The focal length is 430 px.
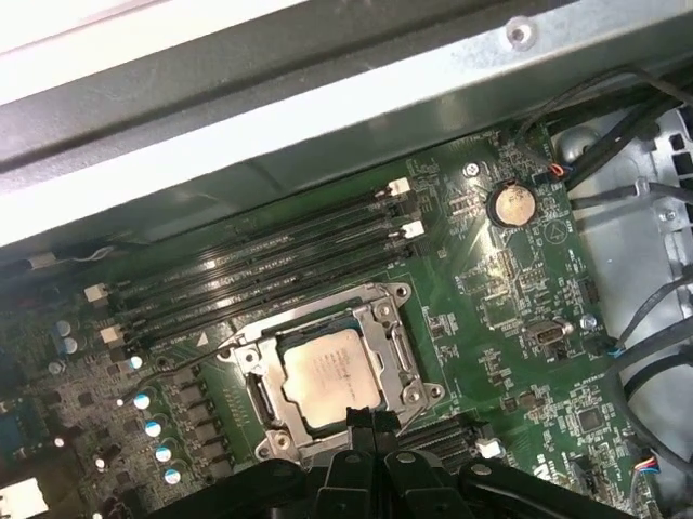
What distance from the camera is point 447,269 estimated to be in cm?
22.1

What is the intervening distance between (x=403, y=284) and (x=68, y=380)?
0.586 feet

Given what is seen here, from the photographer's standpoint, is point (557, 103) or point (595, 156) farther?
point (595, 156)

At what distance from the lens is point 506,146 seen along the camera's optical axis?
0.22m

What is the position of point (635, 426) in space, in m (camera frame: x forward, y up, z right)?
(0.223, -0.085, 0.152)

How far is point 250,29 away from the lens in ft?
0.20

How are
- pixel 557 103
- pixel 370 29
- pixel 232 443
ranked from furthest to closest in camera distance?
pixel 232 443, pixel 557 103, pixel 370 29

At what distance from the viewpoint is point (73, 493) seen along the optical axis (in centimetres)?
21.8

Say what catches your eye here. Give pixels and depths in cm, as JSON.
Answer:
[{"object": "green motherboard", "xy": [509, 315], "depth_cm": 22.5}, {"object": "silver-framed square socket", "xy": [395, 347], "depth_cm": 21.7}, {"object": "small flat square cpu", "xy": [326, 374], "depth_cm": 21.5}]

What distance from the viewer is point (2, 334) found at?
0.704 feet

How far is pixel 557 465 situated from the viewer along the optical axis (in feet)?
0.76

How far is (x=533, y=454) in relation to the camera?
232 mm

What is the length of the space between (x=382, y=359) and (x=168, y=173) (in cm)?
17.0

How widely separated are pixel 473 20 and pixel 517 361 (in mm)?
199

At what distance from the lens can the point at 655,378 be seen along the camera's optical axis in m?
0.24

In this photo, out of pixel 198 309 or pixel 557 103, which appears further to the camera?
pixel 198 309

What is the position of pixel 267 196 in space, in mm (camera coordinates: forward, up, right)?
(199, 32, -36)

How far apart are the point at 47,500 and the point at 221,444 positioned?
0.258 ft
